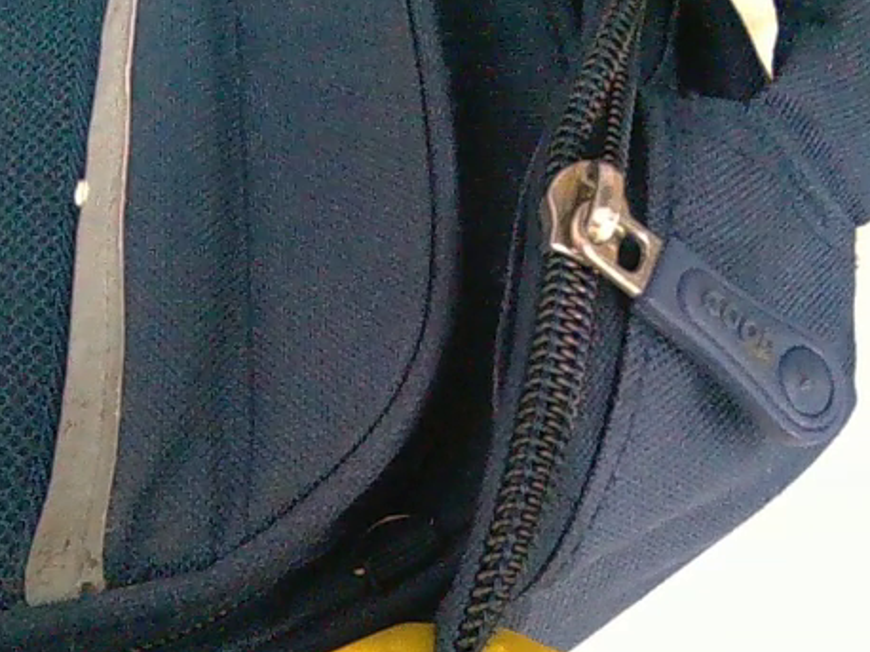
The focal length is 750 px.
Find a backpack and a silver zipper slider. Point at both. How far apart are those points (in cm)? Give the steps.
Backpack: at (323, 287), depth ≈ 10.2 cm
Silver zipper slider: at (593, 227), depth ≈ 7.9 cm
Gap across the image ≈ 3.2 cm
Depth gap = 10.2 - 7.9 = 2.3 cm
Distance = √(gap across the image² + depth gap²) = √(3.2² + 2.3²) = 3.9 cm
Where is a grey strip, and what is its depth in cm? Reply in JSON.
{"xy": [69, 538], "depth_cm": 8.8}
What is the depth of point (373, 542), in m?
0.099
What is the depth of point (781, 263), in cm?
9.6
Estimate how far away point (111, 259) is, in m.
0.104
